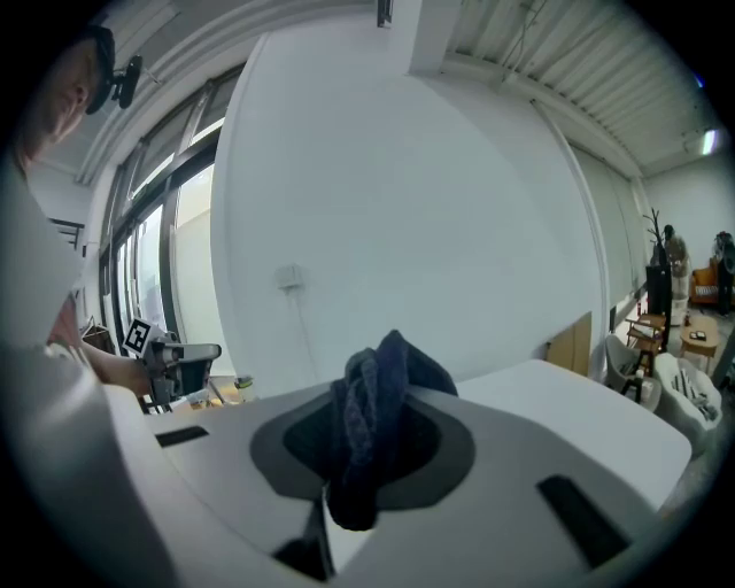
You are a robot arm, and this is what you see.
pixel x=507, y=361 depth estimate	65 cm
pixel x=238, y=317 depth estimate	63 cm
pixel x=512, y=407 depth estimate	34 cm
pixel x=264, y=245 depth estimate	63 cm
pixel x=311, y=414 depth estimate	7 cm
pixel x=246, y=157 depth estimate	62 cm
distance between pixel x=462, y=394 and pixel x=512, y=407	16 cm
